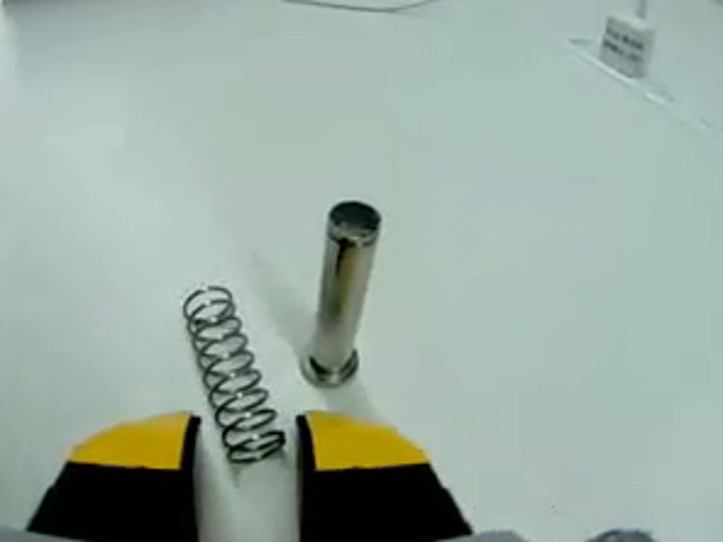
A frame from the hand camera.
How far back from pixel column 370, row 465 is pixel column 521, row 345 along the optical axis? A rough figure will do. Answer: The front-to-back separation from pixel column 370, row 465 back to pixel column 521, row 345 is 7 cm.
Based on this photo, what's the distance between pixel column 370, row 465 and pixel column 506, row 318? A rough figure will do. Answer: Pixel column 506, row 318 lies at a distance from pixel column 370, row 465 of about 10 cm.
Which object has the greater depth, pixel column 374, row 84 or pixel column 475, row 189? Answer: Between pixel column 374, row 84 and pixel column 475, row 189, the greater distance from the camera belongs to pixel column 374, row 84.
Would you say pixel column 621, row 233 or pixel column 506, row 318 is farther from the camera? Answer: Of pixel column 621, row 233 and pixel column 506, row 318, the one farther from the camera is pixel column 621, row 233.
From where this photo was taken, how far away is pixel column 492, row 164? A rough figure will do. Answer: The camera sees pixel column 492, row 164 at a depth of 23 cm.
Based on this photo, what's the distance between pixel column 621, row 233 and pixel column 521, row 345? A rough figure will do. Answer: The real-world distance between pixel column 621, row 233 and pixel column 521, row 345 is approximately 8 cm.
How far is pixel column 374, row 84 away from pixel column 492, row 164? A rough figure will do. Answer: In the real scene, pixel column 374, row 84 and pixel column 492, row 164 are separated by 9 cm, point to point.
